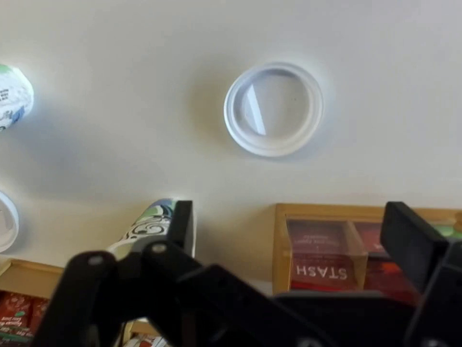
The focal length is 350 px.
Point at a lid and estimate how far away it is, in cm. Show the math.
Pixel: (274, 95)
Edges: (224, 109), (322, 109)
Span in pixels = 322 − 224 = 98 px
Real span ≈ 9.6 cm
Depth = focal length × real span ÷ span in pixels = 350 × 9.6 ÷ 98 = 34.3 cm
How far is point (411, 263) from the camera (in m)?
0.136
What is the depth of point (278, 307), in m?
0.080
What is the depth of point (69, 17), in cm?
33.8
